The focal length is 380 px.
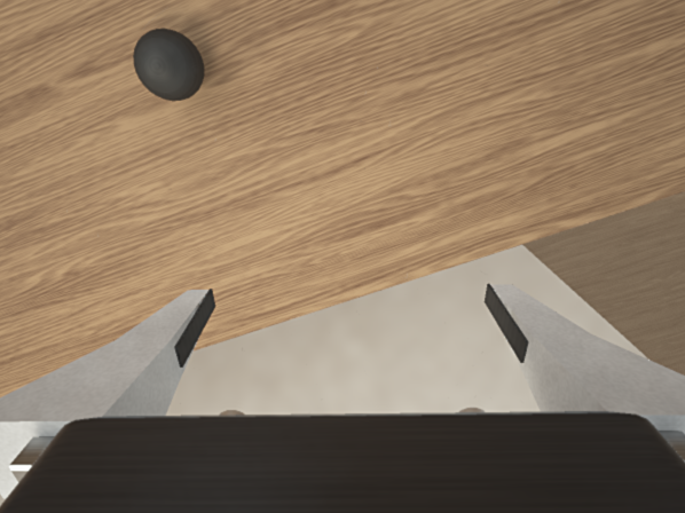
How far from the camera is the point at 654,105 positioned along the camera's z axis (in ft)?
0.95

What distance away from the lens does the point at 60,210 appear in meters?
0.31

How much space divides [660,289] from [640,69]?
43.91 inches

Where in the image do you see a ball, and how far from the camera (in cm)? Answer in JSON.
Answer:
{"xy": [168, 64], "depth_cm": 22.9}

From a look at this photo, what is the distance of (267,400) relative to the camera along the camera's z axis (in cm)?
69.4

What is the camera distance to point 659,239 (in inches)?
40.78

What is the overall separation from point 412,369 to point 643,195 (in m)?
0.42

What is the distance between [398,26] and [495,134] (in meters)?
0.11

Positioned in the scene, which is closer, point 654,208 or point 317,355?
point 317,355

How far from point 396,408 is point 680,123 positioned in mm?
477

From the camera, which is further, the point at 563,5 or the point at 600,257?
the point at 600,257

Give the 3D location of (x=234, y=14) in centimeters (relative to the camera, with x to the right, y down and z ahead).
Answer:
(-7.3, -16.3, 25.4)

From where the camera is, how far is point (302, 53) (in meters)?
0.27

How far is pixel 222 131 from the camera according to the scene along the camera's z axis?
287 mm

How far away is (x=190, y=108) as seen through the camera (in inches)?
10.99

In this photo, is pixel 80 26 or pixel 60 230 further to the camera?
pixel 60 230

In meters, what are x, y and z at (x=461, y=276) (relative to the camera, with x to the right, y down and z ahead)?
(0.254, 0.044, 0.813)

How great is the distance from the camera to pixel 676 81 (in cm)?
28.3
